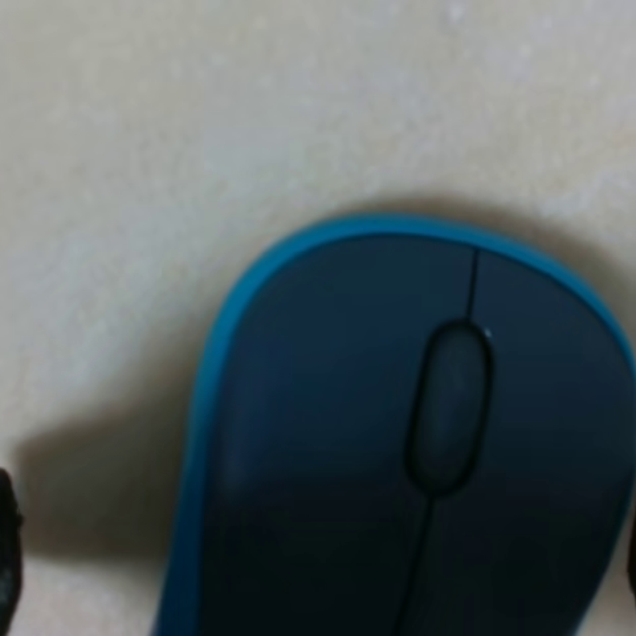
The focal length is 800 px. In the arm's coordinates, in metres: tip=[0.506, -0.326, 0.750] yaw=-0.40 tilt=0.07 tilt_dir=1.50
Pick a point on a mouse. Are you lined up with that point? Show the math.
Mouse: pixel (412, 436)
Spot straight below the gripper: (323, 526)
Gap right in the picture ≈ 0.010 m
Gap up in the picture ≈ 0.024 m
Picture right, in the arm's axes = (cos(yaw), sin(yaw)) = (cos(-0.40), sin(-0.40)) = (0.921, -0.389)
Picture up, in the arm's axes = (-sin(yaw), cos(yaw)) = (0.389, 0.921)
Move = gap right × picture right + gap up × picture up = 0.010 × (0.921, -0.389) + 0.024 × (0.389, 0.921) = (0.019, 0.018) m
Goal = tip + move = (0.506, -0.326) + (0.019, 0.018) = (0.525, -0.308) m
Distance to move = √(0.019² + 0.018²) = 0.026 m
Lined up (within 0.02 m)? 0.026 ≥ 0.02, so no
